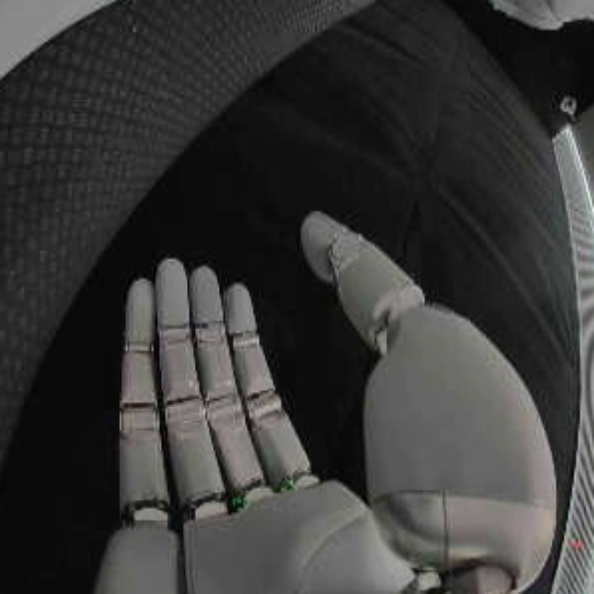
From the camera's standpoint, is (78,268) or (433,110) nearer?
(78,268)

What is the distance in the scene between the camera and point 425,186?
81.9cm

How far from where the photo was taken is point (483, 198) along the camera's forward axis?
0.91 metres

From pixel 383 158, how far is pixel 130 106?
0.79 m

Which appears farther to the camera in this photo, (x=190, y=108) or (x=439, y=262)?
(x=439, y=262)

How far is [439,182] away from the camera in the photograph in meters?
0.84

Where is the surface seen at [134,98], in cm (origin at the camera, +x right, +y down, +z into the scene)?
(-11.0, -10.8, 14.8)

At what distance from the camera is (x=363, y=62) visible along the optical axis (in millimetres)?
883

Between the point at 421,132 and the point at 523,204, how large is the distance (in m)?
0.68

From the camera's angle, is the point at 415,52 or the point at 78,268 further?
the point at 415,52

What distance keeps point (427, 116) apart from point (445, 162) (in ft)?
0.59

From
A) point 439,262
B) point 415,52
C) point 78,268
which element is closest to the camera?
point 78,268

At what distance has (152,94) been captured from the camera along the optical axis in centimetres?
16.1

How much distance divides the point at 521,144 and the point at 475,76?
42.6 centimetres

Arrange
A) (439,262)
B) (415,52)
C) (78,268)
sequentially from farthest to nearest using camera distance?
(415,52)
(439,262)
(78,268)

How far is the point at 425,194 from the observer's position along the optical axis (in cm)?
80.9

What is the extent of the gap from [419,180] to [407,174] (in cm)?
5.0

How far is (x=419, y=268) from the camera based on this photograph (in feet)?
2.39

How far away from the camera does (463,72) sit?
1.15 m

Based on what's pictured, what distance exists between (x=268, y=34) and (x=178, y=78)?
129mm

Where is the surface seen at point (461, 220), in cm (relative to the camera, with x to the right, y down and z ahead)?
(57.7, -23.1, 83.6)

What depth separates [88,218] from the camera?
0.16 meters

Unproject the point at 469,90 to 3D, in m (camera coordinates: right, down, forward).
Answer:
(0.887, -0.911, 1.110)
